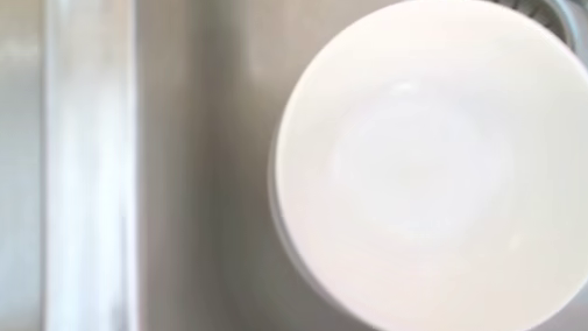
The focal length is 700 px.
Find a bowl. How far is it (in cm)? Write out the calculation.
Location: (445, 167)
Opposite edges: (380, 330), (515, 13)
Apparent span = sqrt((515 - 380)^2 + (330 - 13)^2) = 345 px
Actual span ≈ 16.0 cm
Depth = focal length * actual span / apparent span = 700 * 16.0 / 345 = 32.5 cm
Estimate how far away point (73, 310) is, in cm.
21.4
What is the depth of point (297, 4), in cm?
43.2
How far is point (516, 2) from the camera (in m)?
0.434
